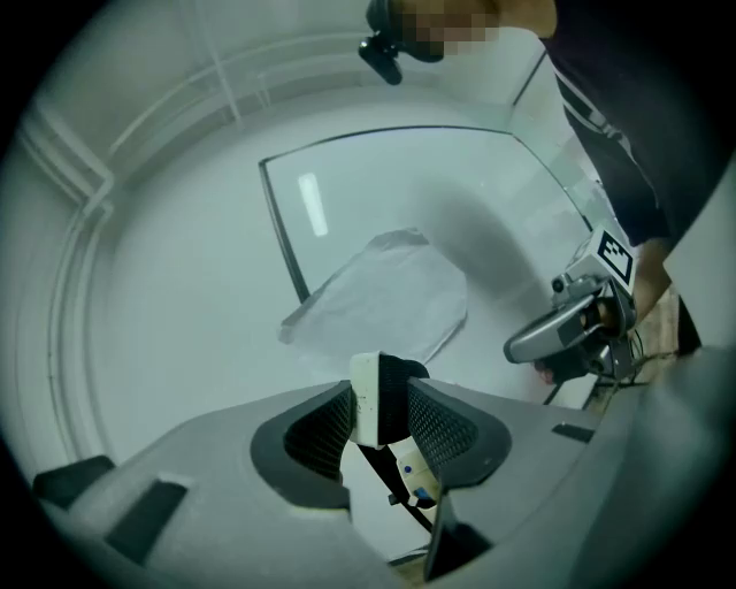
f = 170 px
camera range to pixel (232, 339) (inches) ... 9.8
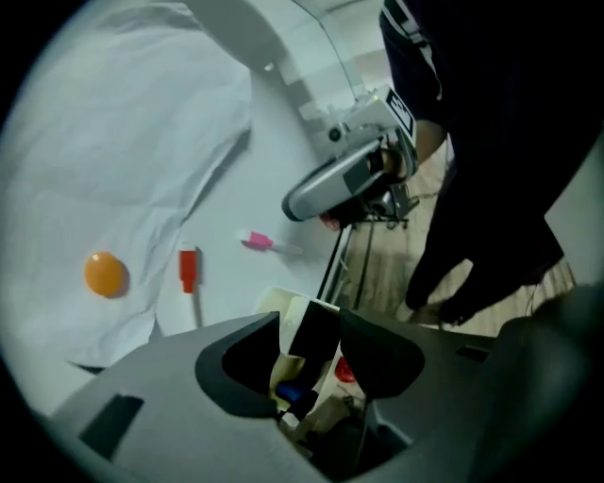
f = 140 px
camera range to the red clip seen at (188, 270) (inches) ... 3.8
